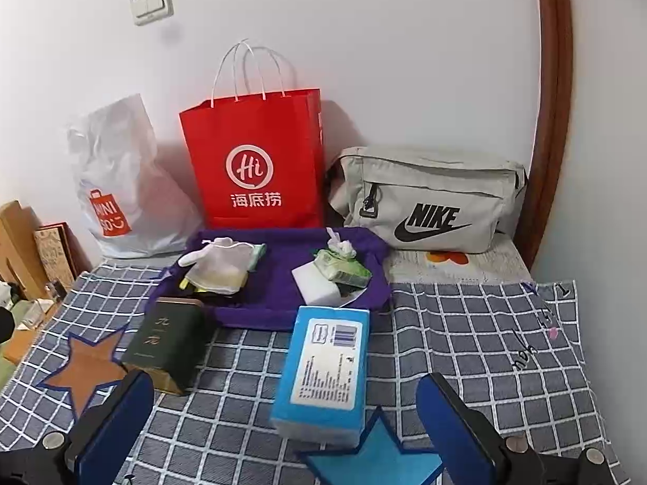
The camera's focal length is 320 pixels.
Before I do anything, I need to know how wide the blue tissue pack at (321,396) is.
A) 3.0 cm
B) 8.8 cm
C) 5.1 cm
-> B)
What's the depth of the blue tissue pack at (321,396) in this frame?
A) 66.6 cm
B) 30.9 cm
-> B)
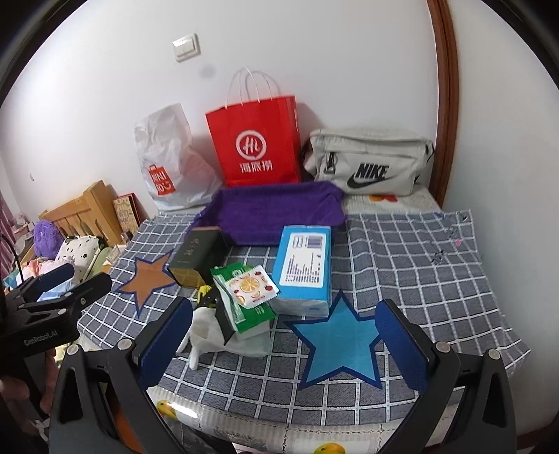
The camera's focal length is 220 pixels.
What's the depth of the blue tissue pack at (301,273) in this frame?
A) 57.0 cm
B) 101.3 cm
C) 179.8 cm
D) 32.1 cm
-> D)
